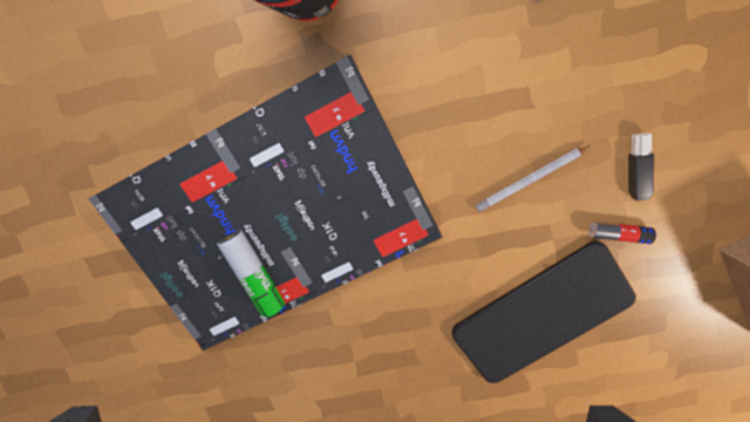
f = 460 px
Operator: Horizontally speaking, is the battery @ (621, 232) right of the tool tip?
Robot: yes
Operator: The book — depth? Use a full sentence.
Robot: The book is at a depth of 35.8 centimeters.
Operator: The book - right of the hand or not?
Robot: no
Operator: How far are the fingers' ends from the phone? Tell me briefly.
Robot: Distance from the fingertips to the phone: 34.9 centimeters.
